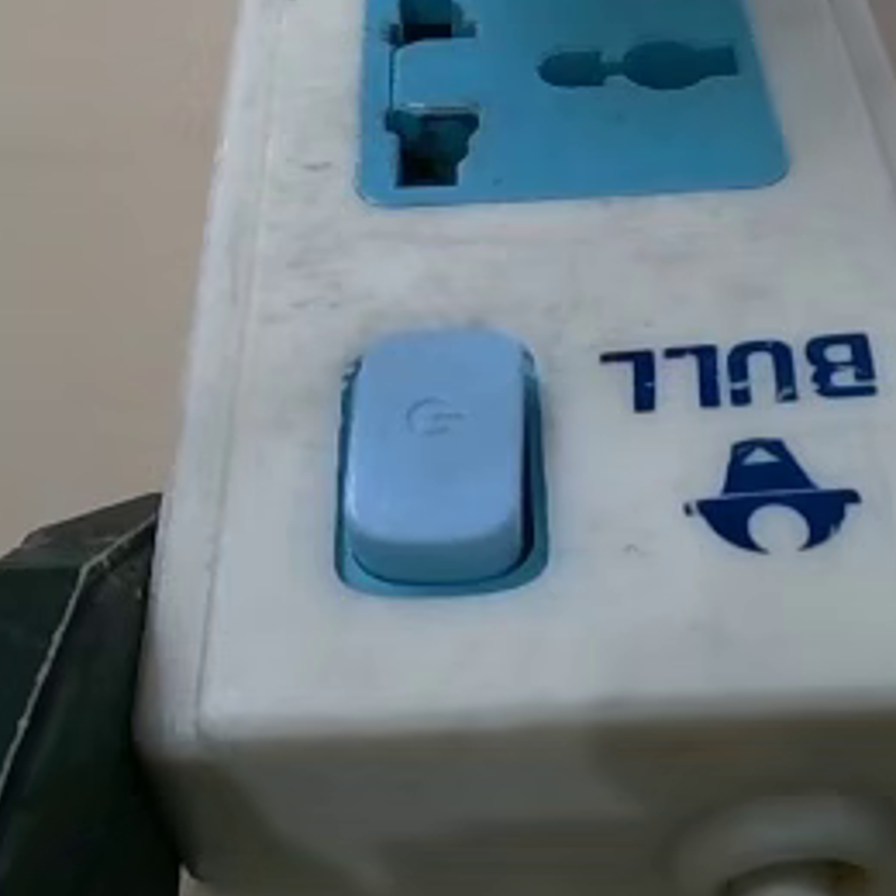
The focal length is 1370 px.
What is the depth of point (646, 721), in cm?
7.1
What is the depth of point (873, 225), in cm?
9.3
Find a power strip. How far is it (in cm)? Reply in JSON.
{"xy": [618, 573], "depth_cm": 7.6}
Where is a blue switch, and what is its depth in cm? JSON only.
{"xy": [432, 487], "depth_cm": 7.7}
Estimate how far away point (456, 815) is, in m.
0.076
